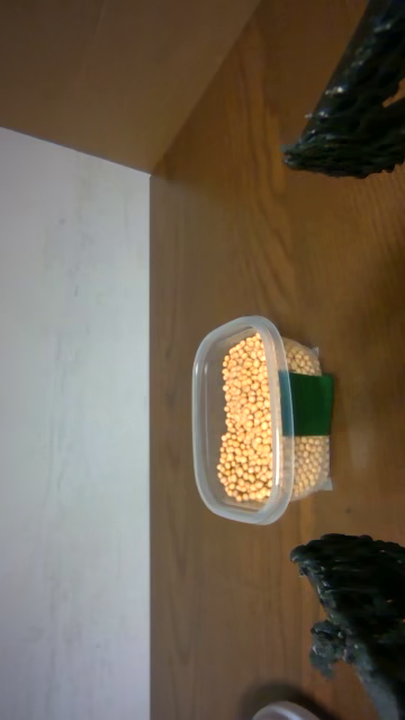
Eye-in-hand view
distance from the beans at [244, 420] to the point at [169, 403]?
roughly 26.8 cm
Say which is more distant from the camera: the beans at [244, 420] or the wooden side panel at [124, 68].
the wooden side panel
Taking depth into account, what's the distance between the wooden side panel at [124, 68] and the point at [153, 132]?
roughly 11.7 cm
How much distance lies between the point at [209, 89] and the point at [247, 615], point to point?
roughly 67.0 cm
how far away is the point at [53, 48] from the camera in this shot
roughly 49.8 cm
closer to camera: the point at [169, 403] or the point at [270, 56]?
the point at [270, 56]
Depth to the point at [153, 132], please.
roughly 63.5 cm
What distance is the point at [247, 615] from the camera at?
roughly 36.8 cm
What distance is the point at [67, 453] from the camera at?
roughly 54.6 cm
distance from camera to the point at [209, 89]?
roughly 52.2 cm
